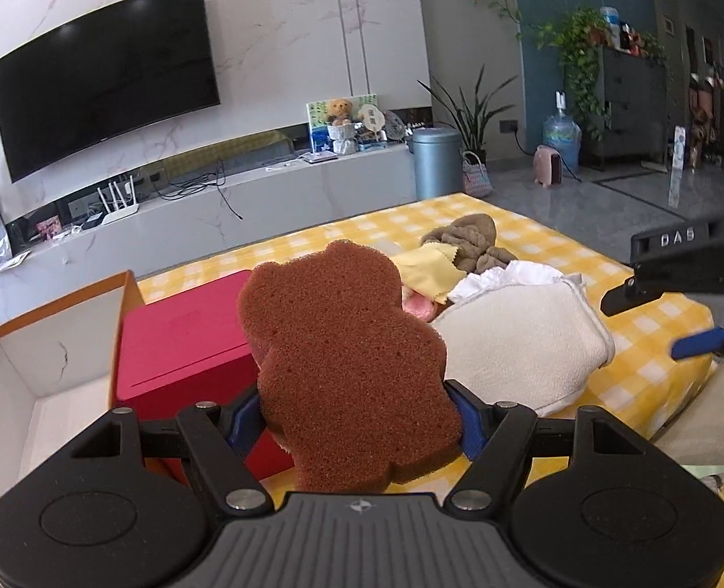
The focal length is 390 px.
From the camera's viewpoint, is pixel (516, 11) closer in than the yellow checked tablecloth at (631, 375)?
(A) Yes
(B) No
B
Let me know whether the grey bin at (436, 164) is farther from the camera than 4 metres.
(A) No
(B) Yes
A
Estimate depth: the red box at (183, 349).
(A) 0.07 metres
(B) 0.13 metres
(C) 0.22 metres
C
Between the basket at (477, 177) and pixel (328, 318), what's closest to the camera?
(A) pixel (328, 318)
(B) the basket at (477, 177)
A
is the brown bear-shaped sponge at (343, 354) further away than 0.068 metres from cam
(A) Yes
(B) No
A
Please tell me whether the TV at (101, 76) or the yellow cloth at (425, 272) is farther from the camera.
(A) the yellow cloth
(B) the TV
B
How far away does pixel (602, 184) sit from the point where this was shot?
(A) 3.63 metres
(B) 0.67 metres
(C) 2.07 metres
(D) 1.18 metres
C
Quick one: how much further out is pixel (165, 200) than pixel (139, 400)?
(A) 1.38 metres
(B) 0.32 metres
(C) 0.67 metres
A
